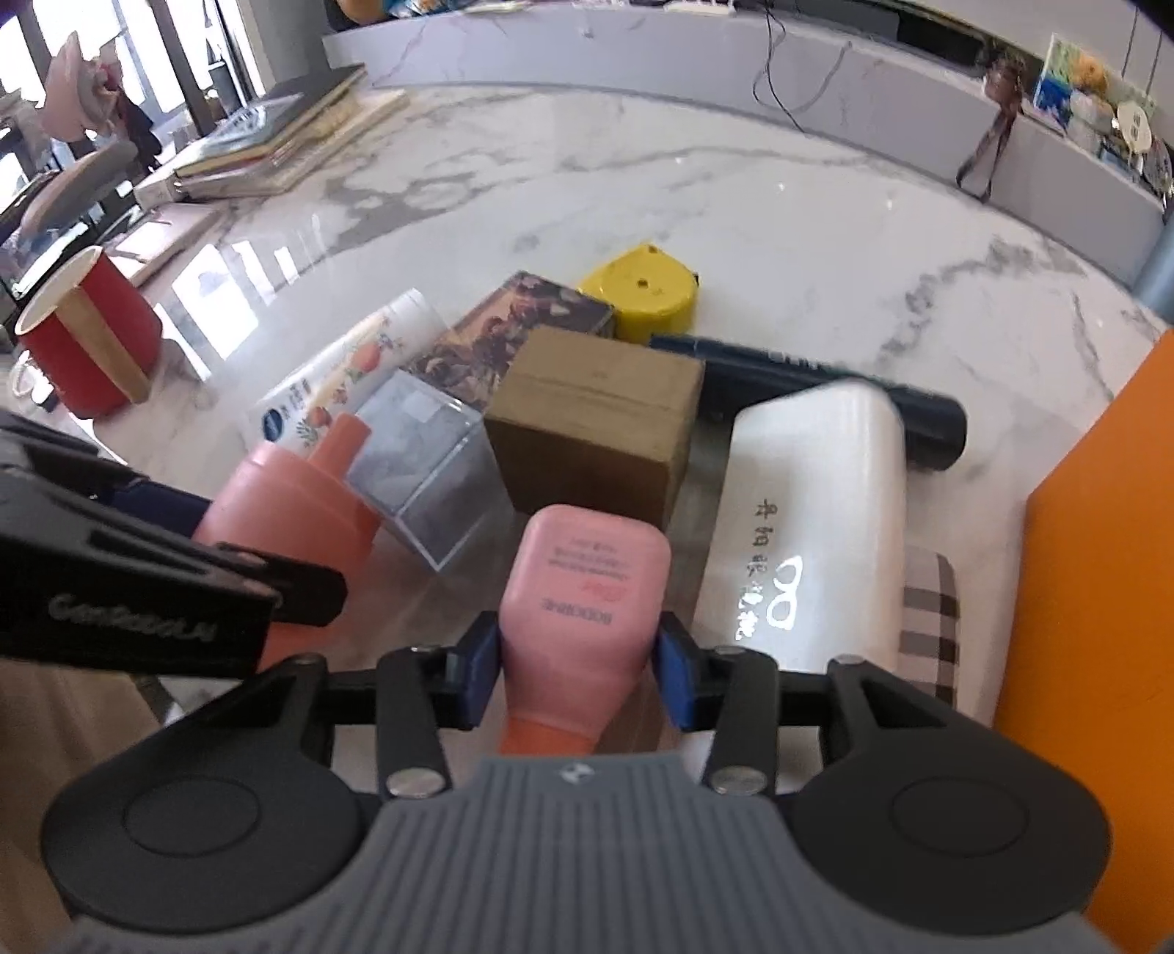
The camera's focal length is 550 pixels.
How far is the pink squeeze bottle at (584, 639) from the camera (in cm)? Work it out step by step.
Actual span ≈ 3.9 cm
Edge pixels: (499, 620), (649, 654)
Apparent span = √((649 − 499)² + (654 − 620)²) = 154 px
Depth = focal length × actual span ÷ apparent span = 550 × 3.9 ÷ 154 = 13.9 cm
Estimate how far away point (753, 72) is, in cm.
112.8
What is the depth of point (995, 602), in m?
0.169
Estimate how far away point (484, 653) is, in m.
0.121
